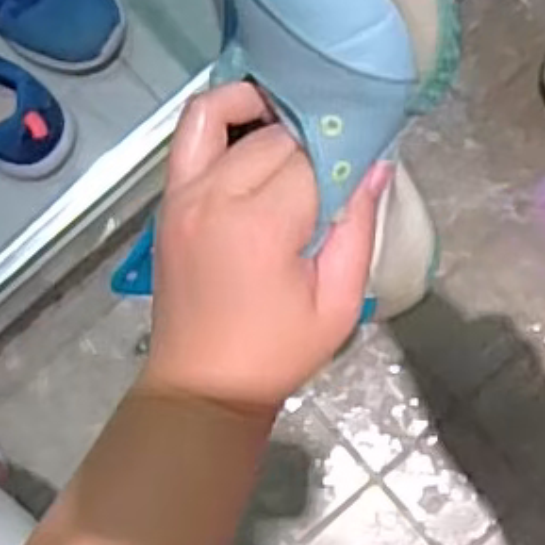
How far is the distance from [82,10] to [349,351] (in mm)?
385

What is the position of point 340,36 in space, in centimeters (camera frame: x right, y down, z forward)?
(2.3, -8.1, 38.8)

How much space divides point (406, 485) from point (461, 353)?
12.5 centimetres

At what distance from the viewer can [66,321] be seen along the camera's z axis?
1.00m

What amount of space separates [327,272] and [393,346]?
0.53m

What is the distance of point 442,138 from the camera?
99.8cm

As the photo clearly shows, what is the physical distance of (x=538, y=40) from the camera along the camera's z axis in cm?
100.3

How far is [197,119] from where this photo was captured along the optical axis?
0.43m

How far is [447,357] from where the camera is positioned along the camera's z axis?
96.2 centimetres

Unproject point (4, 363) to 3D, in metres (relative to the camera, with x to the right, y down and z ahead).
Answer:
(-0.247, 0.083, 0.986)

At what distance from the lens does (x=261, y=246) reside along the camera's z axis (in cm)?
41.0

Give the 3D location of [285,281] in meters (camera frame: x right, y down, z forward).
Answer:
(0.005, 0.004, 0.414)

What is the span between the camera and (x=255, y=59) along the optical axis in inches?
16.75

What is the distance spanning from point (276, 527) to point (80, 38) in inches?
18.31

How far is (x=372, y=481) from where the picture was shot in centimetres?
94.0

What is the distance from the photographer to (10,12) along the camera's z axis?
3.162ft

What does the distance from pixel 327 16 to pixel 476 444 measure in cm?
63.6

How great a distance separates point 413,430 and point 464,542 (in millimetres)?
105
